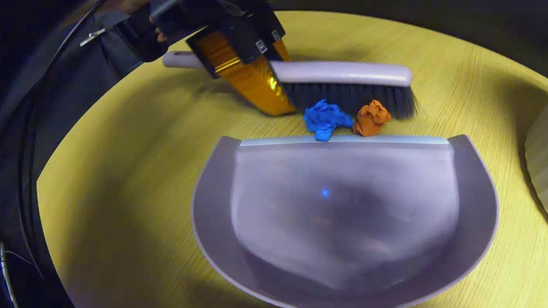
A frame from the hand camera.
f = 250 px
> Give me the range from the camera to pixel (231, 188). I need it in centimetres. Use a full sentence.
The range from the camera to pixel (231, 188) is 19.5 cm.
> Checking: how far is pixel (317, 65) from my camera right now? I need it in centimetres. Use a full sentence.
Looking through the camera, pixel (317, 65) is about 21.3 cm away.
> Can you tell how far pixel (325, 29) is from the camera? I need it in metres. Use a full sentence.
Pixel (325, 29) is at a depth of 0.399 m.
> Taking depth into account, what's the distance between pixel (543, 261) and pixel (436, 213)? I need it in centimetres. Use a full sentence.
Going straight from pixel (543, 261) to pixel (436, 213) covers 12.8 cm.
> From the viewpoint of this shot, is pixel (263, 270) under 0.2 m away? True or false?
true
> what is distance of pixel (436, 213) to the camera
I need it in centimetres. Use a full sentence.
Pixel (436, 213) sits 13.6 cm from the camera.
